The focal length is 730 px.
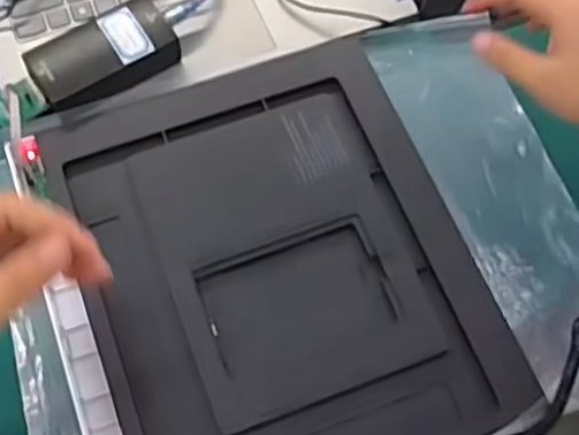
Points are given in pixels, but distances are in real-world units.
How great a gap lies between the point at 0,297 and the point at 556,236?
1.262ft

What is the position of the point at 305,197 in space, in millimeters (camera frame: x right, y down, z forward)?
(11, -14, 499)

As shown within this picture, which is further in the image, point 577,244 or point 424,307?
point 577,244

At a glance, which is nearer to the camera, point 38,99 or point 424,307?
point 424,307

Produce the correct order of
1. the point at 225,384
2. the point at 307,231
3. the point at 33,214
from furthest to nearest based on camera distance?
the point at 307,231
the point at 225,384
the point at 33,214

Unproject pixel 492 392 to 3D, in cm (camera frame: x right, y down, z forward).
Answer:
(12.5, 10.8, 44.6)

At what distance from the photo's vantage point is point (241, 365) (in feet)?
1.485

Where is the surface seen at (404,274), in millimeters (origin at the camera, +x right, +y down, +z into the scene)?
(76, 38, 480)

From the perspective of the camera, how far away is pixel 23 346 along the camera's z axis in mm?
469

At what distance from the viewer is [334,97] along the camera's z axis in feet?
1.750

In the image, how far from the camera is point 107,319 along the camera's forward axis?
0.455 meters

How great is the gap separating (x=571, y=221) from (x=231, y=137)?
0.251 metres

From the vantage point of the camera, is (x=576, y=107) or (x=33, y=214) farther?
(x=576, y=107)

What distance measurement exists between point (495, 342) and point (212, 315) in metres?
0.180

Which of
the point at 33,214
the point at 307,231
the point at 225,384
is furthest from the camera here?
the point at 307,231

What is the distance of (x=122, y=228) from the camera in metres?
0.483

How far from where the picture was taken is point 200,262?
476mm

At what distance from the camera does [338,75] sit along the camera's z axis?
54.1cm

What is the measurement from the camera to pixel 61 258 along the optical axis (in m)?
0.312

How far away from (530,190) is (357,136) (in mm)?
137

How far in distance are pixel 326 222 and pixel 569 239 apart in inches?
6.96

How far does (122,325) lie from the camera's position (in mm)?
456

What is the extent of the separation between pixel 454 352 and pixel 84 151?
0.285 m
